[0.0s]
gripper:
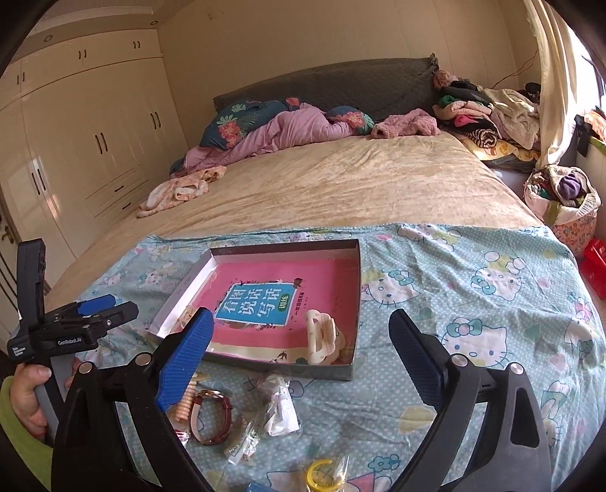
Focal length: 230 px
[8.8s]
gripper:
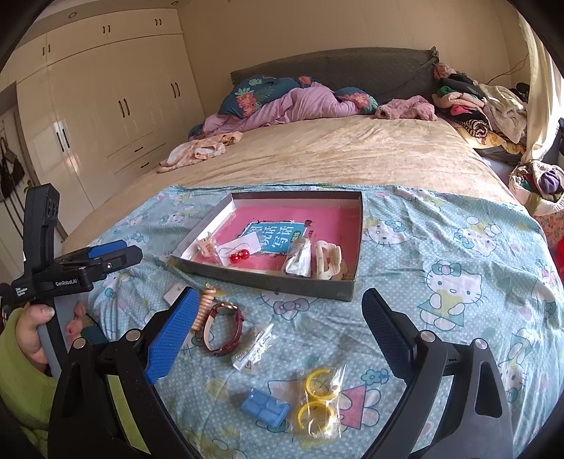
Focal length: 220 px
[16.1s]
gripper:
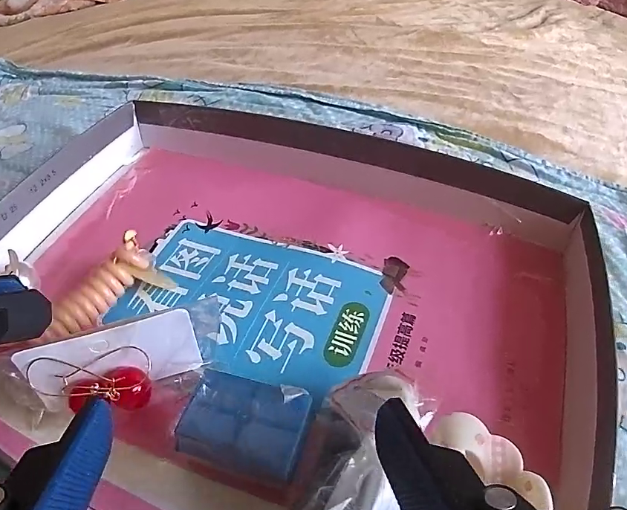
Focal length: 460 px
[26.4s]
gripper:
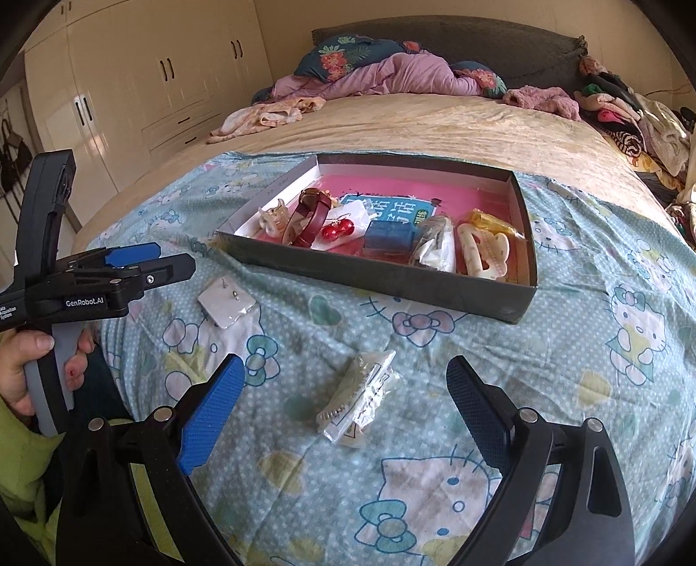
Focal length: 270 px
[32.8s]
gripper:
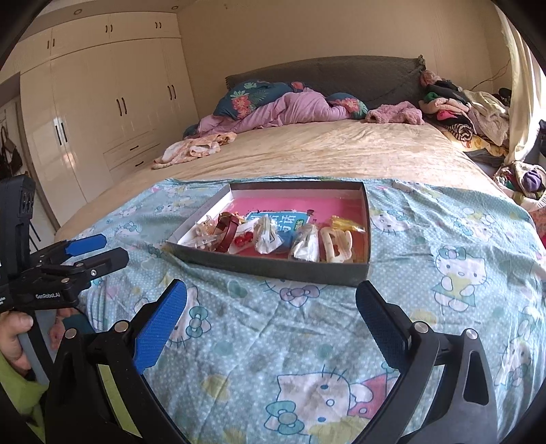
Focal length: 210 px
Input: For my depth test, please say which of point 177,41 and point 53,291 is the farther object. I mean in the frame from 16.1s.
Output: point 177,41
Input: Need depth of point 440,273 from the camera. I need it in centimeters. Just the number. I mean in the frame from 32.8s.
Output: 20.1
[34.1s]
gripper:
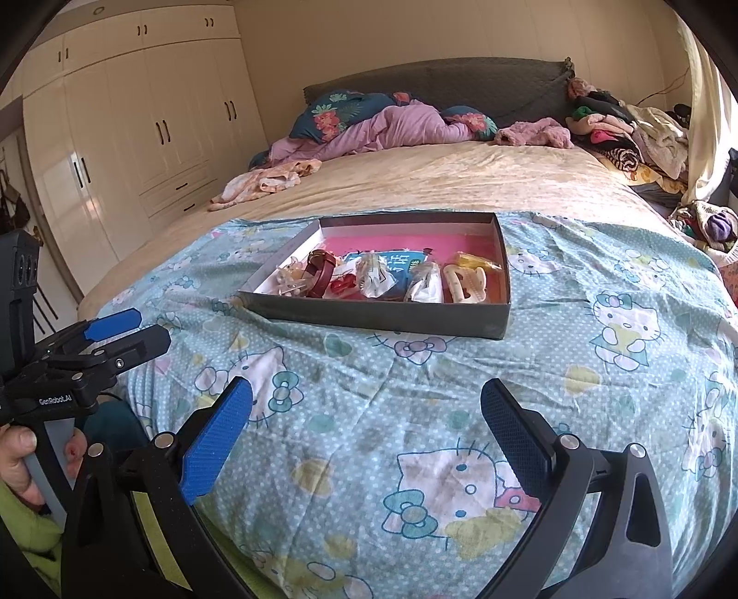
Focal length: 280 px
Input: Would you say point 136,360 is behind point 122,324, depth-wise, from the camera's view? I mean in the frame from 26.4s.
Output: nope
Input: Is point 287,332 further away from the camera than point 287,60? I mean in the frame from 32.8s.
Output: nope
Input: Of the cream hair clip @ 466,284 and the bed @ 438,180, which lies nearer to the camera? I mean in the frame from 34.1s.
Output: cream hair clip
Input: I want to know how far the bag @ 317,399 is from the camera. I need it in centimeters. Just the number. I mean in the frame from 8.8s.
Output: 16.5
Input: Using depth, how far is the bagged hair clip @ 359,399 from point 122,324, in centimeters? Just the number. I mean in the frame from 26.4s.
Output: 30.4
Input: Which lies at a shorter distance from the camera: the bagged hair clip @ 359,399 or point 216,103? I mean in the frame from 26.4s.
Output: bagged hair clip @ 359,399
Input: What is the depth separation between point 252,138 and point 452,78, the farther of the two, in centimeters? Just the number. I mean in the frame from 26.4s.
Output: 25.1
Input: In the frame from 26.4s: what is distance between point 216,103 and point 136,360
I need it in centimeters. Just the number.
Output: 260.7
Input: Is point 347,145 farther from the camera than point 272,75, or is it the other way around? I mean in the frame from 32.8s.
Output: point 272,75
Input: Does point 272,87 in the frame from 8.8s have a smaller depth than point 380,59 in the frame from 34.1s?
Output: yep
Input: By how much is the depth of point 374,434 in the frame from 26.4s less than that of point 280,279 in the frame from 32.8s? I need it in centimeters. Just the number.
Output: 11.4
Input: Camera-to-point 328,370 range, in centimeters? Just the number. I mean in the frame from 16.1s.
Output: 18.5
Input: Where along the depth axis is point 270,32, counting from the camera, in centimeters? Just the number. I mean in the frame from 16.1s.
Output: 50.6
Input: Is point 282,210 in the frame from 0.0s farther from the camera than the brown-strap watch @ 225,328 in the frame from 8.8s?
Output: yep
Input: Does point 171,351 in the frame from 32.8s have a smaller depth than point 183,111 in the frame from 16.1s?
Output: yep
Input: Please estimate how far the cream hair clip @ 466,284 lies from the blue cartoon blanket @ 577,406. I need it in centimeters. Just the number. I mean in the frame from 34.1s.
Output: 15.9
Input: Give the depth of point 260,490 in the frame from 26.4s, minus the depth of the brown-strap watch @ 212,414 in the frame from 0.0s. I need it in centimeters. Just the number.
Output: -8.5
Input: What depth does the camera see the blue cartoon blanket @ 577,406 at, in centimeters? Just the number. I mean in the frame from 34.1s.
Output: 16.4
